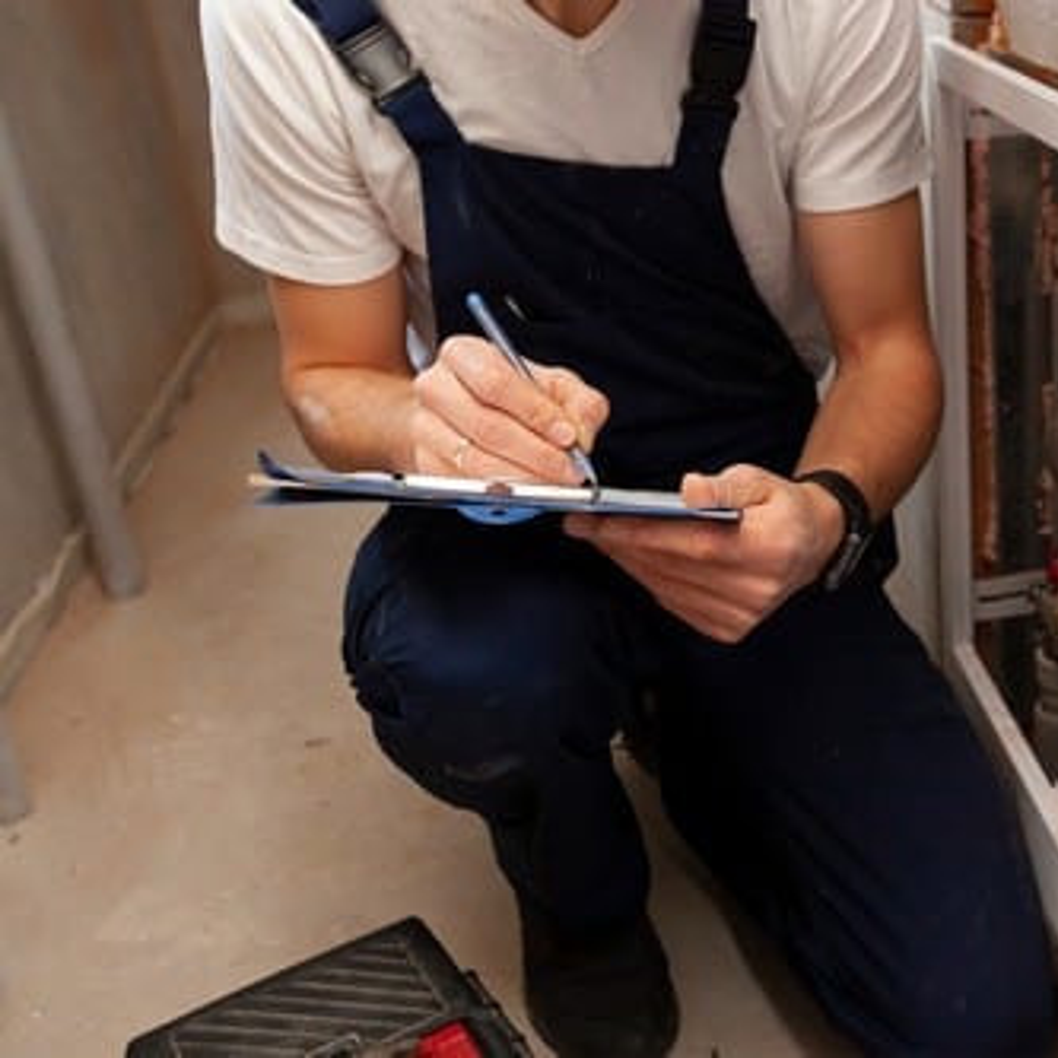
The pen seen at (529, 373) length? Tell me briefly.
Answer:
Probably 0.14 m.
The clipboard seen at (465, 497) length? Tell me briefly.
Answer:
Around 0.27 m long.
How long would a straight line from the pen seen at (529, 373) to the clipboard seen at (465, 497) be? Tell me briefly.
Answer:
Roughly 0.12 m in a straight line.
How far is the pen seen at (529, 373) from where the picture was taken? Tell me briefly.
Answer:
Somewhere near 1.43 m.
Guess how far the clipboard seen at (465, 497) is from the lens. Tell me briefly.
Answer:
1.34 m from the camera.
